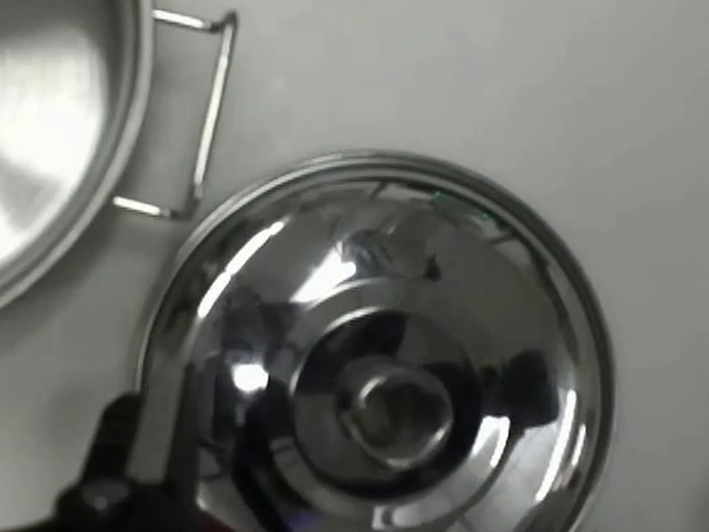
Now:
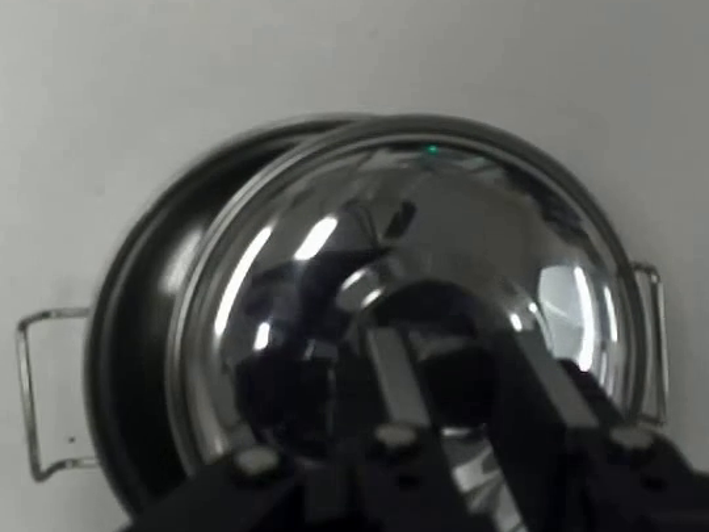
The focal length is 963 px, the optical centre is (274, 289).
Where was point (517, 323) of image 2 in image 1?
moved
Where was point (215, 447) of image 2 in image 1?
moved
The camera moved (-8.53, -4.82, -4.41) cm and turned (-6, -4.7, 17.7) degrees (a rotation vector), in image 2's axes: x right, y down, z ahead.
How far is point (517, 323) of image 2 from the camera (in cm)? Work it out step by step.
In image 1: it moved, so can't triangulate
Estimated depth: about 18.5 cm
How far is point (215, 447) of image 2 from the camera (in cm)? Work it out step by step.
In image 1: it moved, so can't triangulate
Estimated depth: about 18.5 cm
